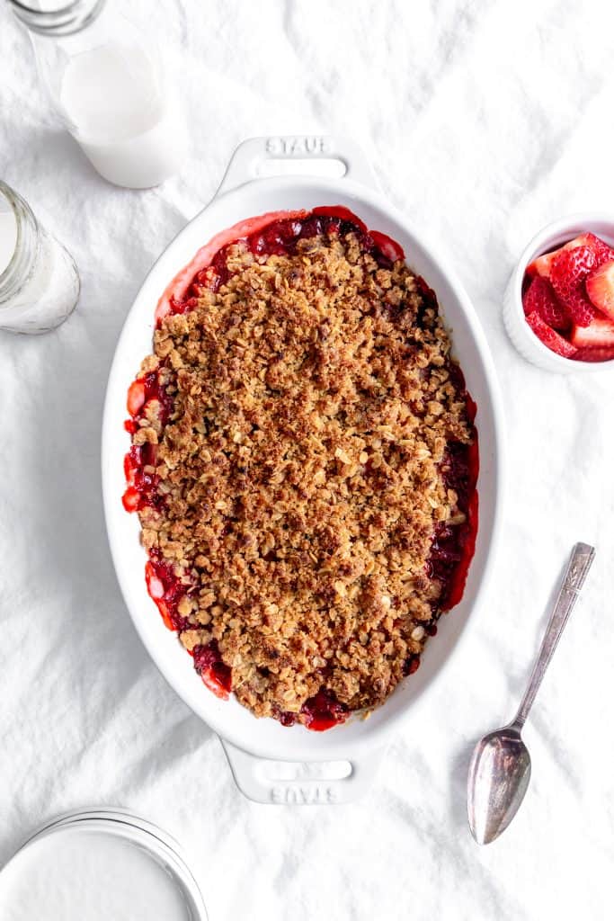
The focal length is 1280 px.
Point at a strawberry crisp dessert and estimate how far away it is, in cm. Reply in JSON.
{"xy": [304, 464], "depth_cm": 69.1}
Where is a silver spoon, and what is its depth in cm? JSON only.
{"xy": [505, 742], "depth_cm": 75.6}
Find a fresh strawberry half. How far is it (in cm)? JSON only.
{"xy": [573, 281], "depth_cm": 73.4}
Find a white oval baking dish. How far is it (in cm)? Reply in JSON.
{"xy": [120, 524], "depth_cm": 68.8}
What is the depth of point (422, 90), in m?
0.776
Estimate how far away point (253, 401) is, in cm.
69.2
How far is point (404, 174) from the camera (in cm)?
77.0
